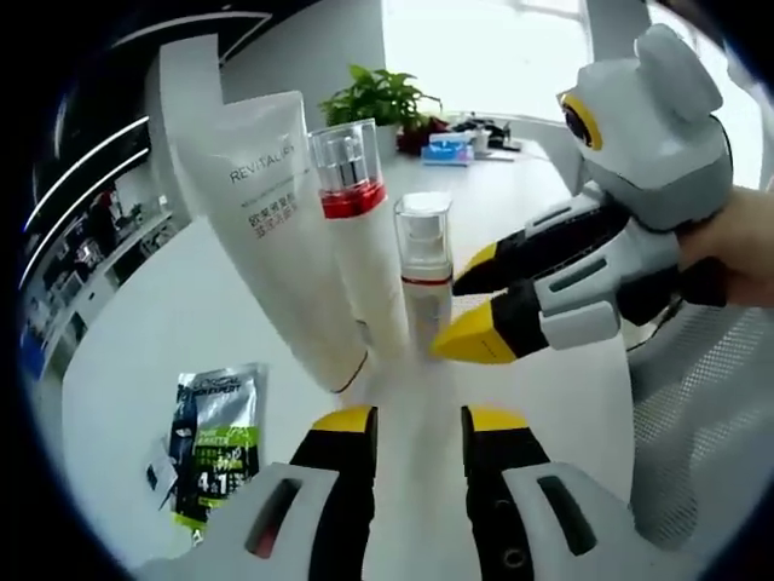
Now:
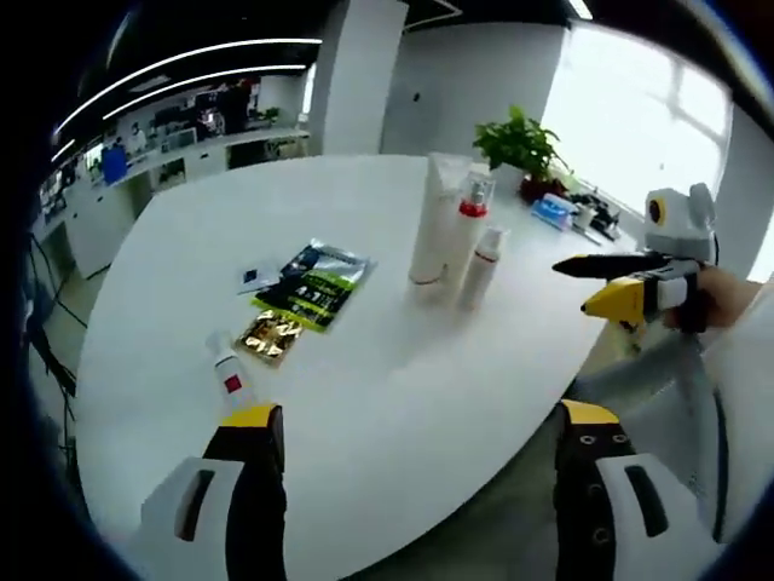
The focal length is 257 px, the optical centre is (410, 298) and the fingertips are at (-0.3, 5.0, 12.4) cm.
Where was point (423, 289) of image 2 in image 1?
[354, 387]
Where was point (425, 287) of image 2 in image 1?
[354, 384]
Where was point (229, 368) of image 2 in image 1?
out of view
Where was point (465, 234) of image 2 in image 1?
[360, 253]
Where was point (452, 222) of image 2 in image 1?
[321, 245]
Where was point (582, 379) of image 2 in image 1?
[638, 359]
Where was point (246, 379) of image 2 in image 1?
out of view
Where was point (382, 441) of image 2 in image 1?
out of view
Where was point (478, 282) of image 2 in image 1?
[435, 325]
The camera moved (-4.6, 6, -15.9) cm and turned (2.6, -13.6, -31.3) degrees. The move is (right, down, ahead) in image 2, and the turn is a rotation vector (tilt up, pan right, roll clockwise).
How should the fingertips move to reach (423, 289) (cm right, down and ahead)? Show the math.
In image 1: (354, 387)
Lens distortion: small
Corrected for the turn = (354, 387) rotated by (-2.6, 13.6, 31.3) degrees = (373, 370)
Disparity in y = 370 - 289 = 81 px
Pixels from centre = 370 - 298 = 72 px
Depth = (focal length * move down - pixels from centre * move ahead) / disparity = (257 * 6 - 72 * (-15.9)) / 81 = (1542 - (-1144.8)) / 81 = 2686.8 / 81 = 33.2 cm
Right of the camera = (x - centre x) * depth / focal length = (423 - 410) * 33.2 / 257 = 1.7 cm
Down from the camera = (y - centre y) * depth / focal length = (289 - 298) * 33.2 / 257 = -1.2 cm
Offset = (right, down, depth) - fingertips = (1.7, -1.2, 33.2) - (-0.3, 5.0, 12.4) = (2.0, -6.2, 20.8) cm
Would closing now pinch that exact spot? no
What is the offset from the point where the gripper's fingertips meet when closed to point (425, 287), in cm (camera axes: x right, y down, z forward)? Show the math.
In image 1: (354, 384)
Lens distortion: small
Corrected for the turn = (354, 384) rotated by (-2.6, 13.6, 31.3) degrees = (374, 368)
Disparity in y = 368 - 287 = 81 px
Pixels from centre = 368 - 298 = 70 px
Depth = (focal length * move down - pixels from centre * move ahead) / disparity = (257 * 6 - 70 * (-15.9)) / 81 = (1542 - (-1113)) / 81 = 2655 / 81 = 32.8 cm
Right of the camera = (x - centre x) * depth / focal length = (425 - 410) * 32.8 / 257 = 1.9 cm
Down from the camera = (y - centre y) * depth / focal length = (287 - 298) * 32.8 / 257 = -1.4 cm
Offset = (right, down, depth) - fingertips = (1.9, -1.4, 32.8) - (-0.3, 5.0, 12.4) = (2.2, -6.4, 20.4) cm
Would closing now pinch that exact spot? no
